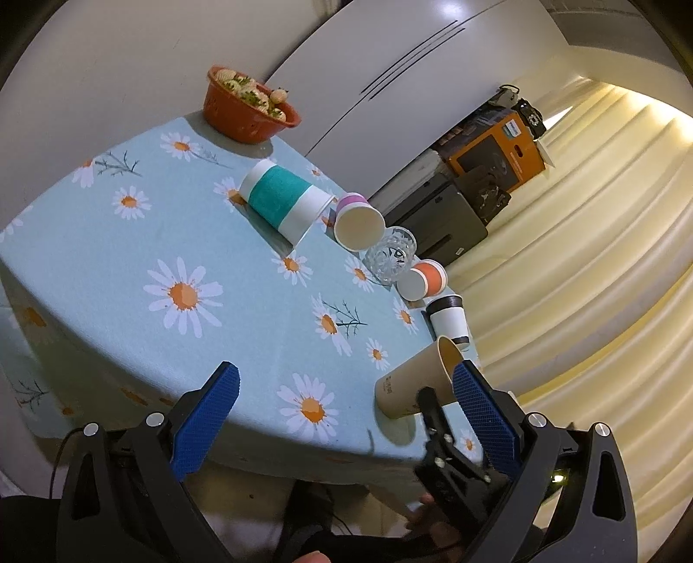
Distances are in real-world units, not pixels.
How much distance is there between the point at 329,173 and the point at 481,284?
1.14 meters

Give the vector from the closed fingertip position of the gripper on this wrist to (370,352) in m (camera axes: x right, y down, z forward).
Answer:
(0.027, 0.038, 0.175)

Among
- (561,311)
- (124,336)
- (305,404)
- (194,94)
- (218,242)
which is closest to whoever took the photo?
(124,336)

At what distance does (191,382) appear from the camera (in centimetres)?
14.3

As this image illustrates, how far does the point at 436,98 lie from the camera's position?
4.072 feet

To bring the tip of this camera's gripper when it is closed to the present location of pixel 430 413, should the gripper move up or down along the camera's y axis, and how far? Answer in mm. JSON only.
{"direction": "down", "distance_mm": 61}

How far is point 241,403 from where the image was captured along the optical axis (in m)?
0.16

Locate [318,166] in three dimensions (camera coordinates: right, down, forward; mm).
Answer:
(-186, -789, 1578)

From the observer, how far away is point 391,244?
407 mm

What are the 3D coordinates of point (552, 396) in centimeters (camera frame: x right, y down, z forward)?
(76.9, 40.3, 72.4)

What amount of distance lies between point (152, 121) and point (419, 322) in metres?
0.97

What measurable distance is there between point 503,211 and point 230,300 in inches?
62.15

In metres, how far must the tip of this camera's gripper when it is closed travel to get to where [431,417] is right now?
0.10

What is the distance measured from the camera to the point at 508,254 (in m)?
1.21

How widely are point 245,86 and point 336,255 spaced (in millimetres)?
290

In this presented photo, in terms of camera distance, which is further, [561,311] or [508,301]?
[508,301]

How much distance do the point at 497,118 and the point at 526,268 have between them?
0.86 meters

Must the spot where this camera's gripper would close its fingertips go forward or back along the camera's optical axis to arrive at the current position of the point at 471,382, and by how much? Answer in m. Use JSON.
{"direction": "back", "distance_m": 0.038}

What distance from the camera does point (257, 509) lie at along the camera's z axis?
16.12 inches

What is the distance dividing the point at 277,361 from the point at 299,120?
39.2 cm

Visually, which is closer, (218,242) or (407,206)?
(218,242)

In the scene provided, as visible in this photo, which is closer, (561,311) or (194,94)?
(194,94)

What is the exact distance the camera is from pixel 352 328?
1.006 ft

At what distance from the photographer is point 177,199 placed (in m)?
0.21

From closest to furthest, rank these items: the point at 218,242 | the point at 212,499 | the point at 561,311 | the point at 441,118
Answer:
the point at 218,242 → the point at 212,499 → the point at 561,311 → the point at 441,118

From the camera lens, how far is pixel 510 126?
42.05 inches

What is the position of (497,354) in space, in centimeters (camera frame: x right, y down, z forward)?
(66.3, 28.6, 103.1)
